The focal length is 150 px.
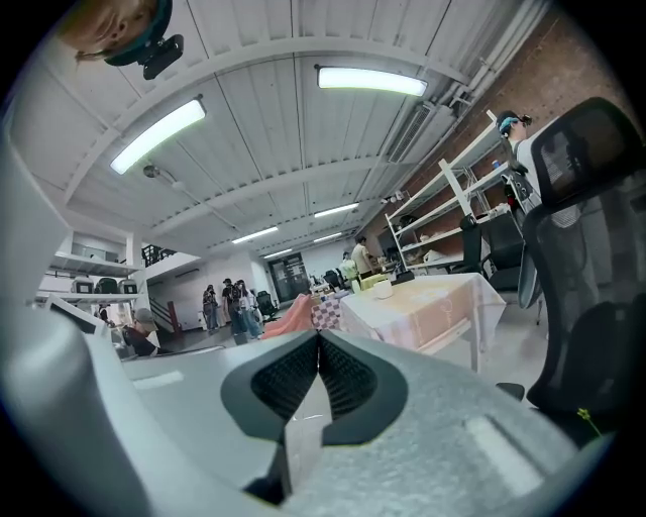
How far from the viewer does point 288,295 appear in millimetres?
5258

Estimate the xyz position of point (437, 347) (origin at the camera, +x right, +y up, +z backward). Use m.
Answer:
(0.486, -0.382, -0.477)

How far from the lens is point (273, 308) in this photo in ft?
15.922

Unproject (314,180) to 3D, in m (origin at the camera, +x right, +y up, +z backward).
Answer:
(-0.100, 1.516, -2.907)

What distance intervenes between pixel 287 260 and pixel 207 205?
3.467 meters

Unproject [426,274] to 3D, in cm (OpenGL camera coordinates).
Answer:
(265.7, -47.3, -332.3)

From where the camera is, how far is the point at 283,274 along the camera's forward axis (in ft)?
17.715

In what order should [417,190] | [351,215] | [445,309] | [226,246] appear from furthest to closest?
[351,215], [226,246], [417,190], [445,309]

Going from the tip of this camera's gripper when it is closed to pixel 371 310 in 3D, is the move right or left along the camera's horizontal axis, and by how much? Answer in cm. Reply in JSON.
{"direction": "right", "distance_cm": 25.6}

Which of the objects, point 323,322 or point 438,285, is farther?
point 323,322

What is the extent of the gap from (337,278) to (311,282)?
95.3cm

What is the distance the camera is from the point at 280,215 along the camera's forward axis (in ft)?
12.989

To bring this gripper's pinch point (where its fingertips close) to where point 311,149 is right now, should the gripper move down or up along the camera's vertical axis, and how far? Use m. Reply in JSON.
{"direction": "up", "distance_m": 1.691}

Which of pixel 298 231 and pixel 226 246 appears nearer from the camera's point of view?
pixel 226 246

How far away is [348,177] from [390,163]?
92.1 centimetres

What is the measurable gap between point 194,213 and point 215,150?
1368 mm

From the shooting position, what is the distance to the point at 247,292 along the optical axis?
11.830 feet

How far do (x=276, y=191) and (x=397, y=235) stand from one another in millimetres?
2961

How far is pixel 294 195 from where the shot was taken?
322.9cm

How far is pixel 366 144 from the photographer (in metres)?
2.257

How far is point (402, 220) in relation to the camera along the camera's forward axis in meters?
3.172

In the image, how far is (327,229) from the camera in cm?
545.2

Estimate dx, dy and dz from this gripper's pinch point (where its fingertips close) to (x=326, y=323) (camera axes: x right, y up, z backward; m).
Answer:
(0.104, -0.880, -1.865)

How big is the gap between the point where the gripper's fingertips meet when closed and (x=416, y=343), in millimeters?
596

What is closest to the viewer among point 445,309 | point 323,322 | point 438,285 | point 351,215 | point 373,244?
point 445,309

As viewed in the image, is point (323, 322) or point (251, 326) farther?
point (251, 326)

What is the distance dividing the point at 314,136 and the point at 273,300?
4.918 m
